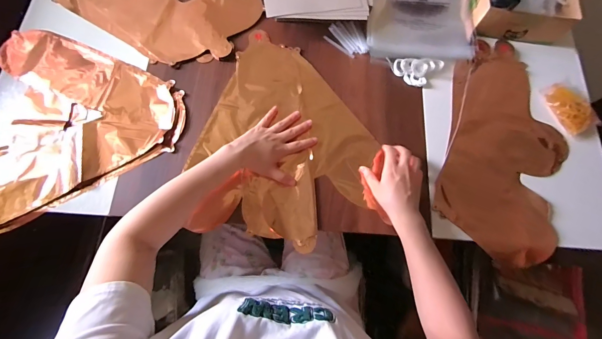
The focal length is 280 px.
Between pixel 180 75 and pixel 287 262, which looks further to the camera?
pixel 287 262

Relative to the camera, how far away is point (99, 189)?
50.3 cm

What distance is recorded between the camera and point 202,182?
43.0 centimetres

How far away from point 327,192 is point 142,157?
13.48 inches

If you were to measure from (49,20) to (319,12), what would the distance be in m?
0.576

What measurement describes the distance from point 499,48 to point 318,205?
51.6 cm

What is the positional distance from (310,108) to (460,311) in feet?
1.353

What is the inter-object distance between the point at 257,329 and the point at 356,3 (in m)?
0.598

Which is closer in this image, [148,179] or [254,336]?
[254,336]

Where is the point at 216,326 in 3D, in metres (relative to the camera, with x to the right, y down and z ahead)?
(-0.089, 0.165, 0.299)

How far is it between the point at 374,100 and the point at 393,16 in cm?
20.1

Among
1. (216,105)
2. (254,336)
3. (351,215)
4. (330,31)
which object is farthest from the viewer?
(330,31)

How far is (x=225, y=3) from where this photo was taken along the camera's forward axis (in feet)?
2.085

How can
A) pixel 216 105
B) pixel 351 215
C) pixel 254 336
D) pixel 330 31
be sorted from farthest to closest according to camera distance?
pixel 330 31 → pixel 216 105 → pixel 351 215 → pixel 254 336

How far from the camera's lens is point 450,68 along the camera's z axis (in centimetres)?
58.7

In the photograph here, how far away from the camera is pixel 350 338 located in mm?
320

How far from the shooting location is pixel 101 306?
28.8 centimetres

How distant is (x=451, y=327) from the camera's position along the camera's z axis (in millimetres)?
399

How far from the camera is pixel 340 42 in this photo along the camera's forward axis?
60.6 centimetres

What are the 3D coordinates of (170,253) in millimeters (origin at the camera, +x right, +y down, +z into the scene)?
(-424, 272, 926)

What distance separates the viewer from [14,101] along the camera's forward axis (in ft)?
1.801

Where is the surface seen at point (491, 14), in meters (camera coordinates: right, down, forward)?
(0.377, -0.307, 0.564)

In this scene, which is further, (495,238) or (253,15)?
(253,15)
